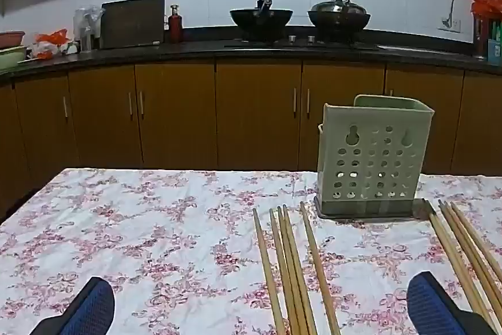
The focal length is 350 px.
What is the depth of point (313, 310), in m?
0.29
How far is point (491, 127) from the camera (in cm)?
151.4
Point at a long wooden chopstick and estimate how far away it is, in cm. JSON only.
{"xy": [260, 237], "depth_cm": 38.5}
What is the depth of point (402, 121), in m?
0.38
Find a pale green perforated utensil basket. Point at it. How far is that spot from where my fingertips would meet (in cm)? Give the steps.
Where the fingertips would meet: pixel (260, 268), depth: about 13.1 cm
Pale green perforated utensil basket: pixel (375, 142), depth: about 38.9 cm
Ahead = object depth - fingertip depth = 38.9 - 13.1 = 25.8 cm
Right of the fingertips: about 13.1 cm
Down from the fingertips: about -7.4 cm
Straight-line distance = sqrt(ahead^2 + right^2 + down^2) = sqrt(25.8^2 + 13.1^2 + (-7.4)^2) = 29.9 cm
